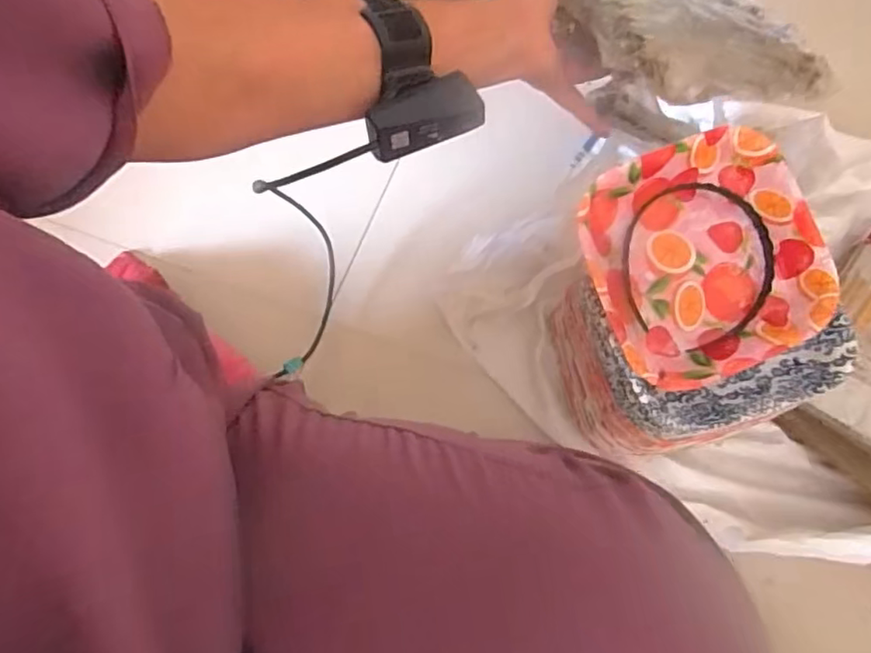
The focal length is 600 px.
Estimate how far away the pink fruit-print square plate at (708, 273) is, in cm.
47.1
